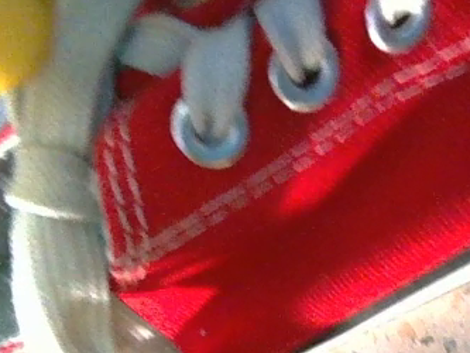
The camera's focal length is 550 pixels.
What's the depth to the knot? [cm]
around 7.0 centimetres

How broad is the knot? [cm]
around 1.0 centimetres

